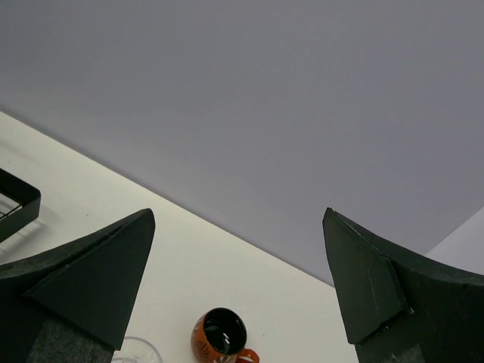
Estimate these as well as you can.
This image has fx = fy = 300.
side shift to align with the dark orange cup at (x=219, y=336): 0.041 metres left
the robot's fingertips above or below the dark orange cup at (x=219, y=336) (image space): above
